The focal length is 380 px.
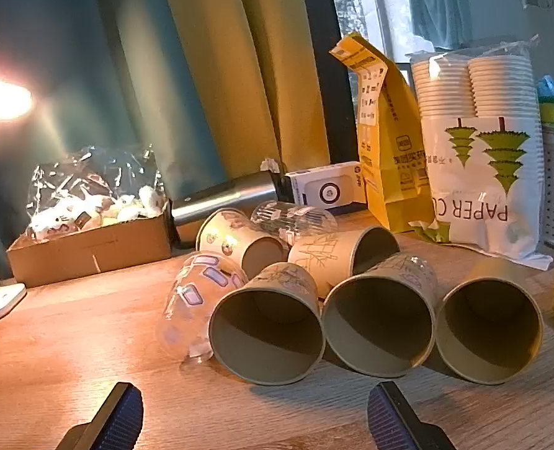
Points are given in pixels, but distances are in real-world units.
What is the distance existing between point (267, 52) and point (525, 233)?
1.358 ft

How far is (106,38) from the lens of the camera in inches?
21.50

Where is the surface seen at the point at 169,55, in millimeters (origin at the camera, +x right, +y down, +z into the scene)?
(-143, -240, 481)

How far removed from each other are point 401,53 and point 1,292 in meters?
2.52

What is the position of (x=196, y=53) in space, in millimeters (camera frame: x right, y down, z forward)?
(-108, -246, 496)

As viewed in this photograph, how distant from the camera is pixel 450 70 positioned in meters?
0.36

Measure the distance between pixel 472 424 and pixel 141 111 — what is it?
1.844 feet

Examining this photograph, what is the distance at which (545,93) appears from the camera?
0.35m

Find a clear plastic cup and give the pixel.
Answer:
[193,304]

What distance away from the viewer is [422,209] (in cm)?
46.8

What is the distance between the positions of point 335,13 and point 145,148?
42.2 centimetres

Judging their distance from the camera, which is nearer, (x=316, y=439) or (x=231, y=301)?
(x=316, y=439)

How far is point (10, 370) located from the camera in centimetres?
28.1

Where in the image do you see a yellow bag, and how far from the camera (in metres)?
[384, 144], 0.462 metres

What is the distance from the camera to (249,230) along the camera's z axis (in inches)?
15.53

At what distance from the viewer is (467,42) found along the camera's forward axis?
1.26 metres

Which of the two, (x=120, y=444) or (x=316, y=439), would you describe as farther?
(x=316, y=439)

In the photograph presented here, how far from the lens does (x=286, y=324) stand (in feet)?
0.95

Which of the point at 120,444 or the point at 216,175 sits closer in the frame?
the point at 120,444
